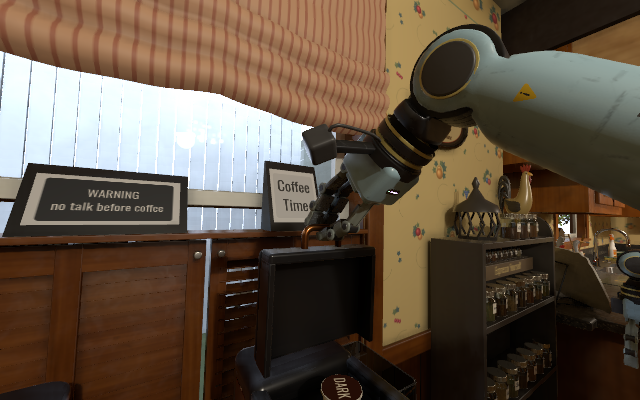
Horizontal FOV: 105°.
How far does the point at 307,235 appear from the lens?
32.7 centimetres

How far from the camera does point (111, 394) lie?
446mm

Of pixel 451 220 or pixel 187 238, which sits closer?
pixel 187 238

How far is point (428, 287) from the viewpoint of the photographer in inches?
36.58

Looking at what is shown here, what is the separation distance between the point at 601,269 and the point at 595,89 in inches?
123.73

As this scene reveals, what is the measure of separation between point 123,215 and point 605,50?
1849 mm

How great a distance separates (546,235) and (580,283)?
1.201 feet

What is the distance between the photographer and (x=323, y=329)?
1.164 feet

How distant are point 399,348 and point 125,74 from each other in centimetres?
100.0

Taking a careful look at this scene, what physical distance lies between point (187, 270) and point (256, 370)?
26.5 centimetres

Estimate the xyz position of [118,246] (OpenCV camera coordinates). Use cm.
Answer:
(-37.2, 8.6, 45.1)

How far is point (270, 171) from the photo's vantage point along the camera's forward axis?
63.4 cm

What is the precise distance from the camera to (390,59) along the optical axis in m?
0.855

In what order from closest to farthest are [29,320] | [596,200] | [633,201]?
[633,201] < [29,320] < [596,200]

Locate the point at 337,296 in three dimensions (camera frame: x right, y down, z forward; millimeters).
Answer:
(26, 145, 368)

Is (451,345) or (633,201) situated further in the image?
(451,345)

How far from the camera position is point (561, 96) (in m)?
0.145

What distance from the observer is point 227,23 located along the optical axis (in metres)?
0.503

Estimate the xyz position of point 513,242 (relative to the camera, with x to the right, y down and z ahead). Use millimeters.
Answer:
(694, 153, 878)

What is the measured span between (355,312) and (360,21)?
775 millimetres

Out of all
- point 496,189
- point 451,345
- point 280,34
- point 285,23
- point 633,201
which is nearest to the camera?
point 633,201

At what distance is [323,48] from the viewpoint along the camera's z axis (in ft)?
1.999

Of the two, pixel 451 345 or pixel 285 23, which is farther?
pixel 451 345
